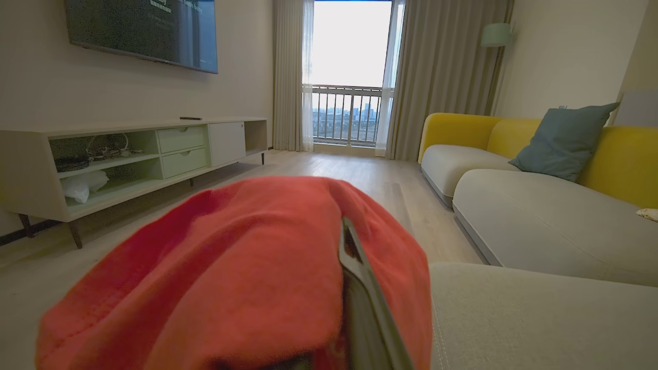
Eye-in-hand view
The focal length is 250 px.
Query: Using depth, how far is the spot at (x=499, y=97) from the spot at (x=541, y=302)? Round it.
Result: Approximately 350 cm.
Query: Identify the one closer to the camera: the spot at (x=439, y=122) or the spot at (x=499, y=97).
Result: The spot at (x=439, y=122).
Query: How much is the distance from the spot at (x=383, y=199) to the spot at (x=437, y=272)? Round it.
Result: Approximately 144 cm.
